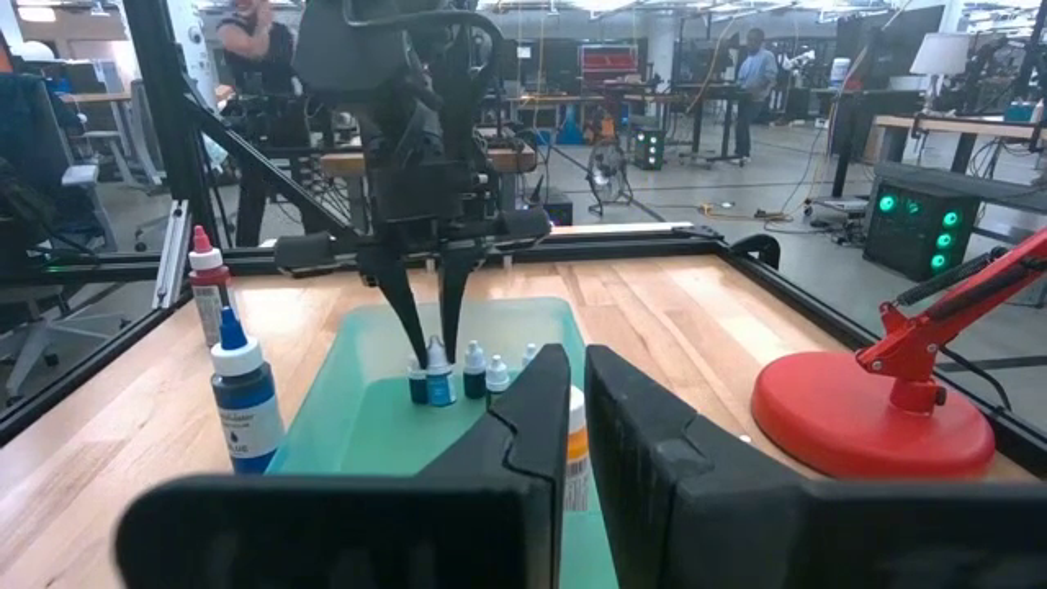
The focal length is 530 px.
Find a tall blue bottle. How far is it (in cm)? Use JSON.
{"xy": [241, 383], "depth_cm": 28.0}
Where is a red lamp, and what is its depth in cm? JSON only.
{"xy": [856, 411], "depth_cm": 37.1}
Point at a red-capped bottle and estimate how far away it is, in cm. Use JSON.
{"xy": [208, 277], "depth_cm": 37.7}
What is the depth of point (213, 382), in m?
0.28
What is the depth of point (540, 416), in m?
0.07
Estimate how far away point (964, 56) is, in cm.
298.6
